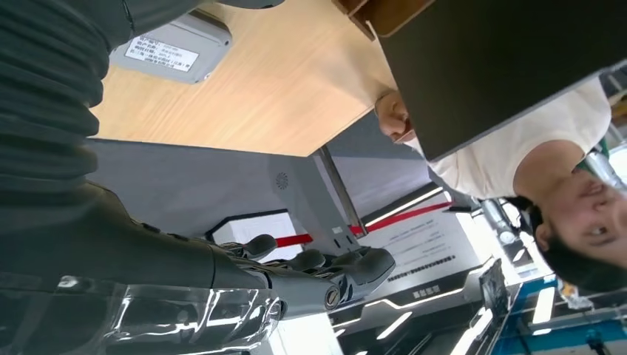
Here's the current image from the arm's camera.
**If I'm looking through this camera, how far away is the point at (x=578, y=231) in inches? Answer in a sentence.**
It's 25.4 inches away.

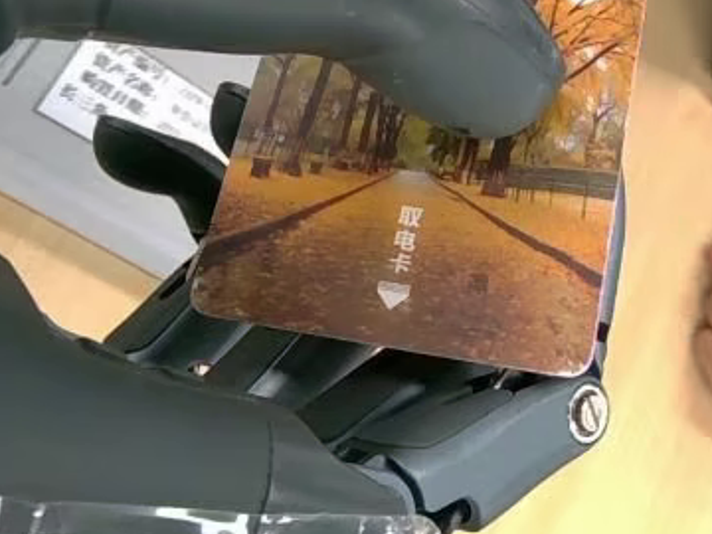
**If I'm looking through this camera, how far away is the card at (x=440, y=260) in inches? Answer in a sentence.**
It's 4.9 inches away.

